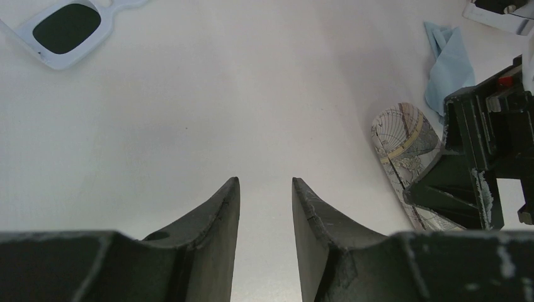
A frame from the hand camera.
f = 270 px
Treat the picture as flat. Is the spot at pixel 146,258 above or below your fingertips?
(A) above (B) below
B

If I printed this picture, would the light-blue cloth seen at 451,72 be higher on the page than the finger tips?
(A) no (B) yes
B

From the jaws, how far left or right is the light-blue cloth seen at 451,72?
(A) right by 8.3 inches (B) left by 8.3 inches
A

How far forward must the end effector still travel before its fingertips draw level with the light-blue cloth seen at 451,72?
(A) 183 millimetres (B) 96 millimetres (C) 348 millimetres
A

